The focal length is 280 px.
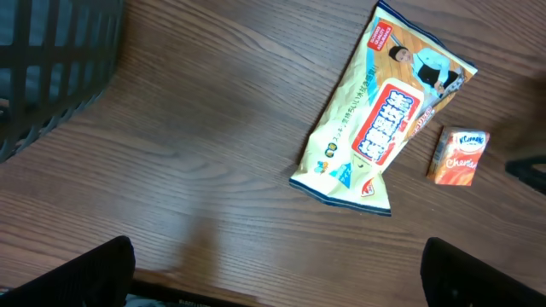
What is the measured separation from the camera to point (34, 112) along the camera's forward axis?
149 mm

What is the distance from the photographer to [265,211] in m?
0.375

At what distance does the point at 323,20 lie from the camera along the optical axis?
30.6 centimetres

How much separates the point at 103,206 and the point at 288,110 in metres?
0.259

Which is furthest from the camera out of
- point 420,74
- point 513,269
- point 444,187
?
point 513,269

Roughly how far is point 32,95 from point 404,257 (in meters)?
0.483

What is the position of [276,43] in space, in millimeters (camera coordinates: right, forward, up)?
(3, 307, 124)

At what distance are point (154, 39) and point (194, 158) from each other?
0.451 ft

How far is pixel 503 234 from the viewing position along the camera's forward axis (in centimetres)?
44.6

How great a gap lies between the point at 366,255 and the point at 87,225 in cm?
39.1

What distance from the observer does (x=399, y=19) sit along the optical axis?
1.016 feet

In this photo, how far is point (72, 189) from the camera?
332 mm

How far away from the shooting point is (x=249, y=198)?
36.5cm

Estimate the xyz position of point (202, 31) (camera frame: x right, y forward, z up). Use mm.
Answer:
(-76, 293, 131)

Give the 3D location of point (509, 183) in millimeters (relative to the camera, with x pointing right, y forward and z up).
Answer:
(355, 413, -44)

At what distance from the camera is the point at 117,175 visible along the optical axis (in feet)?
1.091

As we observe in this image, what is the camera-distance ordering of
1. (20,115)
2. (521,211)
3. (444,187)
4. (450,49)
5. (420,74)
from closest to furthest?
(20,115), (420,74), (450,49), (444,187), (521,211)

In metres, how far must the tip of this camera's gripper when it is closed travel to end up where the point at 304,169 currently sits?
0.246

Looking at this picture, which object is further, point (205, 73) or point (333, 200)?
point (333, 200)

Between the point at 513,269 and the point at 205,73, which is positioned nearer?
the point at 205,73

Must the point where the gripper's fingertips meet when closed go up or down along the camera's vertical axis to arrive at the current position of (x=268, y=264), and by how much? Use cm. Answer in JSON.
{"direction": "down", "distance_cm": 12.8}

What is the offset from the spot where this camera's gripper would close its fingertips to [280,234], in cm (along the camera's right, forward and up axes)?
(0.9, 29.5, -8.0)

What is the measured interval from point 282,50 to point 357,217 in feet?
0.817

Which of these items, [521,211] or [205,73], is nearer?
[205,73]

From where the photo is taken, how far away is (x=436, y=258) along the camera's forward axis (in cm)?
8.2

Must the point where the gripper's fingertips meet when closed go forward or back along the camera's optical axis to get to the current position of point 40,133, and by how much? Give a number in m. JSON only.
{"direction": "forward", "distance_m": 0.070}

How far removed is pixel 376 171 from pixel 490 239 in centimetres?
28.2
